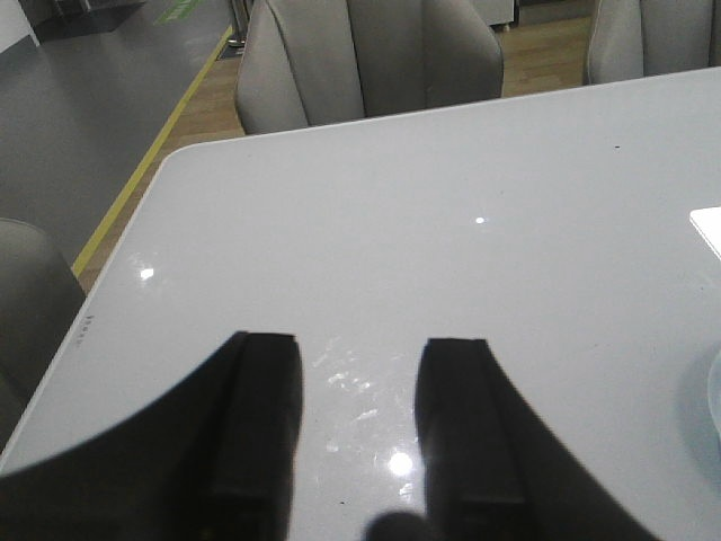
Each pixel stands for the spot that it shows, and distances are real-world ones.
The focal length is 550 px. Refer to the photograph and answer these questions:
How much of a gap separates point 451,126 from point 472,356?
2.324ft

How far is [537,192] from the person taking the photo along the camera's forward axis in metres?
0.630

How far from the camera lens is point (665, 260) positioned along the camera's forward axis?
20.19 inches

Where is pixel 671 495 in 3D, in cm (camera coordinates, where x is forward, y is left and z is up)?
(35.4, -19.8, -15.9)

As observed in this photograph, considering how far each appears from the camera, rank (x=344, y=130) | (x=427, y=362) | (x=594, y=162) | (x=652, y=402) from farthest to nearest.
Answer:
(x=344, y=130) > (x=594, y=162) > (x=652, y=402) > (x=427, y=362)

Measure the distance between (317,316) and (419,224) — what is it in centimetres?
16.7

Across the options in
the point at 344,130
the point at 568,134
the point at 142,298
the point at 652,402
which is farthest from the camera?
the point at 344,130

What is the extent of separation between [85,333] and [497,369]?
22.19 inches

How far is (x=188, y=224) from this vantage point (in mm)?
700

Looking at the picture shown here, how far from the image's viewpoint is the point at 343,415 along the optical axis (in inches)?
17.37

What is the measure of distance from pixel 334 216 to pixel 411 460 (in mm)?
329

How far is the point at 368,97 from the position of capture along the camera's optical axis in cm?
111.1

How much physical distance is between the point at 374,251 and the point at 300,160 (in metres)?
0.248

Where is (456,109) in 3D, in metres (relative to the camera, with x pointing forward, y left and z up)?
(0.820, -0.141, 0.201)

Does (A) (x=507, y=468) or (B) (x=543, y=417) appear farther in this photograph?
(B) (x=543, y=417)

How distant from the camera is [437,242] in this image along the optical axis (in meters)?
0.590

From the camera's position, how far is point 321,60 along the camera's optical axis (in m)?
1.050

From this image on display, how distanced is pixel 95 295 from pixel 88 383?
13.1cm

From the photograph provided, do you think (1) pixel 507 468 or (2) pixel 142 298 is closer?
(1) pixel 507 468

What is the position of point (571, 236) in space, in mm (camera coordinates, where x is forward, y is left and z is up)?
(563, -213, 9)

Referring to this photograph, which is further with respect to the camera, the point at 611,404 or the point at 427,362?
the point at 611,404

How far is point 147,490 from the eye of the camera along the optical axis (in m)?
0.066

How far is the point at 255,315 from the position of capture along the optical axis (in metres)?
0.550
